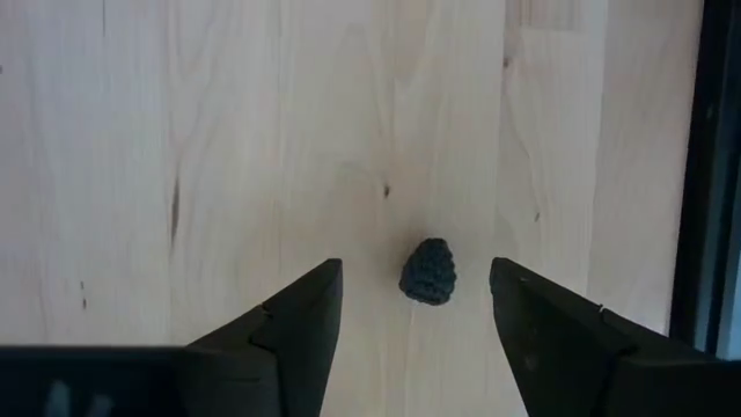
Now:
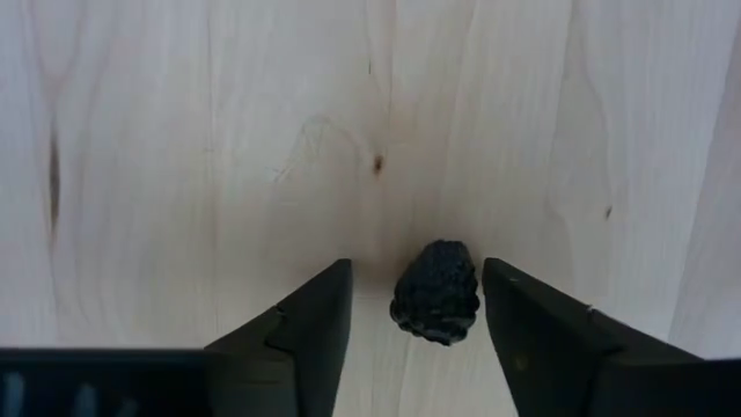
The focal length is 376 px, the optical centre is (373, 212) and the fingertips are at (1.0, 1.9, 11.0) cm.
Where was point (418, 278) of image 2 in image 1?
[416, 264]
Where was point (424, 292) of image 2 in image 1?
[420, 272]
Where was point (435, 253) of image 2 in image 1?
[426, 247]
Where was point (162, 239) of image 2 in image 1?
[244, 246]
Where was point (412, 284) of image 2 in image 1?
[412, 268]
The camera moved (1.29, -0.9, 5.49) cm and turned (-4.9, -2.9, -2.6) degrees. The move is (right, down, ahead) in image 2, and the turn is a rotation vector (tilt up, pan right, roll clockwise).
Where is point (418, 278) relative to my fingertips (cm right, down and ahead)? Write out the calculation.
In image 1: (416, 264)
Lens distortion: small
Corrected for the turn = (416, 264) rotated by (4.9, 2.9, 2.6) degrees = (433, 234)
Parallax in y = 234 - 278 = -44 px
Pixels from centre = 234 - 212 = 22 px
Depth = (focal length × move down - pixels from centre × move ahead) / parallax = (376 × (-0.9) - 22 × 5.49) / (-44) = (-338.4 - 120.78) / (-44) = -459.18 / (-44) = 10.4 cm
Right of the camera = (x - centre x) × depth / focal length = (418 - 373) × 10.4 / 376 = 1.2 cm
Down from the camera = (y - centre y) × depth / focal length = (278 - 212) × 10.4 / 376 = 1.8 cm
Offset = (right, down, depth) - fingertips = (1.2, 1.8, 10.4) - (1.0, 1.9, 11.0) = (0.2, -0.1, -0.6) cm
Between the fingers? yes
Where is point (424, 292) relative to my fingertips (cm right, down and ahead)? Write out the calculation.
In image 1: (420, 272)
Lens distortion: small
Corrected for the turn = (420, 272) rotated by (4.9, 2.9, 2.6) degrees = (437, 242)
Parallax in y = 242 - 292 = -50 px
Pixels from centre = 242 - 212 = 30 px
Depth = (focal length × move down - pixels from centre × move ahead) / parallax = (376 × (-0.9) - 30 × 5.49) / (-50) = (-338.4 - 164.7) / (-50) = -503.1 / (-50) = 10.1 cm
Right of the camera = (x - centre x) × depth / focal length = (424 - 373) × 10.1 / 376 = 1.4 cm
Down from the camera = (y - centre y) × depth / focal length = (292 - 212) × 10.1 / 376 = 2.1 cm
Offset = (right, down, depth) - fingertips = (1.4, 2.1, 10.1) - (1.0, 1.9, 11.0) = (0.4, 0.2, -0.9) cm
Between the fingers? yes
